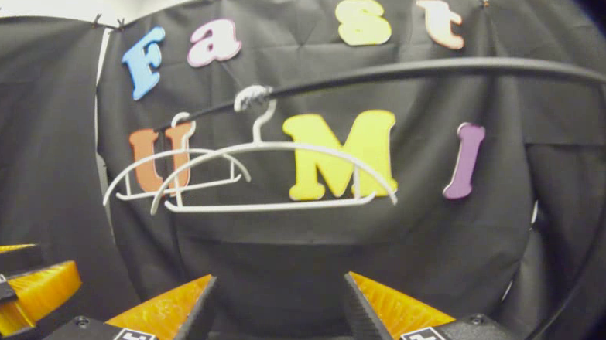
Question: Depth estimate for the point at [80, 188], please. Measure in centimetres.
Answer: 64.4 centimetres

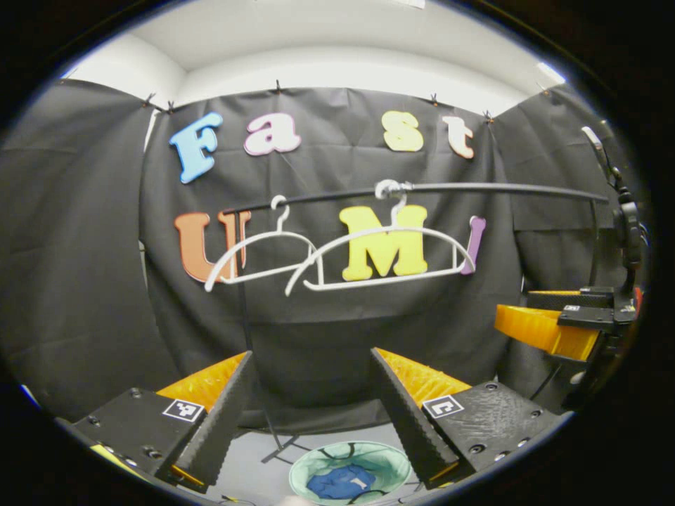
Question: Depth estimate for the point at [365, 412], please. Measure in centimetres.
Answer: 91.5 centimetres

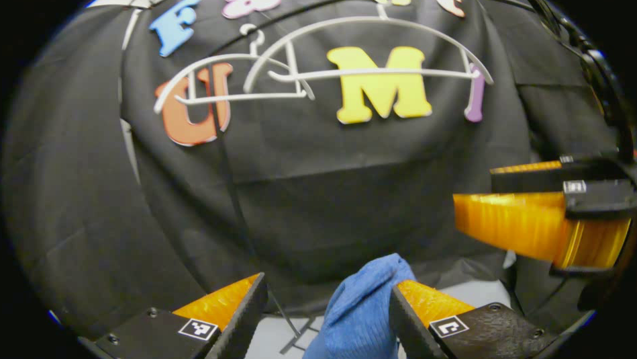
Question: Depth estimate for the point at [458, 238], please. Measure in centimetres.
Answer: 87.5 centimetres

